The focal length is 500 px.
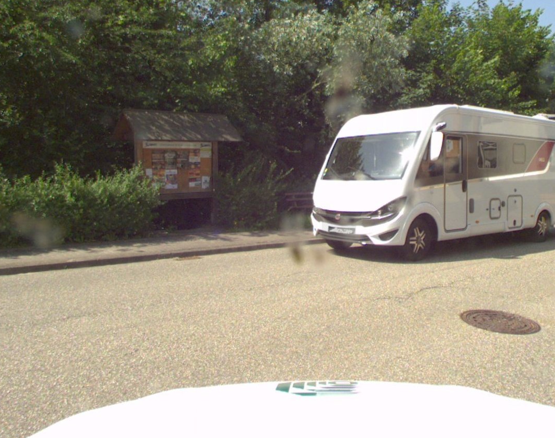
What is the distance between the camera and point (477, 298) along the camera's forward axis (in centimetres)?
610

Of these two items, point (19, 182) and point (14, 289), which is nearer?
point (14, 289)

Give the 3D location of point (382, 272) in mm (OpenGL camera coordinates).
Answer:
(1539, -761, -7266)

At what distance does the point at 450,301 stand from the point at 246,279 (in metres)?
2.66

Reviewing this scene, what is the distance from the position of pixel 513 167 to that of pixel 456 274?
397 cm

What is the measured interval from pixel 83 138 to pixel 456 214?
8453 mm

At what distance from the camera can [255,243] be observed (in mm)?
9935

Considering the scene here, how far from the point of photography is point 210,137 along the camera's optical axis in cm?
1135

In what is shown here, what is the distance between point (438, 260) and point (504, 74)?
1420 centimetres

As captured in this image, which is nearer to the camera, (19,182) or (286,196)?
(19,182)

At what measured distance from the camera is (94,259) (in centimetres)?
808

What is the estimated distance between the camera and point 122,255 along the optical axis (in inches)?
334

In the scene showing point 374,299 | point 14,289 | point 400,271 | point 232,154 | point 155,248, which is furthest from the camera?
point 232,154

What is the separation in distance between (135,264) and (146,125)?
3858 millimetres

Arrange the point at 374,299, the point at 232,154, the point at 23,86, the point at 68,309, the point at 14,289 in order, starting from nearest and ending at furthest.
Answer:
1. the point at 68,309
2. the point at 374,299
3. the point at 14,289
4. the point at 23,86
5. the point at 232,154

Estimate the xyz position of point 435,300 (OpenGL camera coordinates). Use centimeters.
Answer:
(191, -96, -600)

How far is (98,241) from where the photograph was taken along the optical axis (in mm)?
9702

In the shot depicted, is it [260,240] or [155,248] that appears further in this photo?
[260,240]

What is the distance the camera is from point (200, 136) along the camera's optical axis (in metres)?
11.3

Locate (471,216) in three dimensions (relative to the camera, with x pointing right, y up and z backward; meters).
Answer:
(3.63, 0.06, -9.16)

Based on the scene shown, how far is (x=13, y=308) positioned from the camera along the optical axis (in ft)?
18.0

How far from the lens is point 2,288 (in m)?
6.42

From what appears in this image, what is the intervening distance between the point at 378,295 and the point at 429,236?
302 centimetres
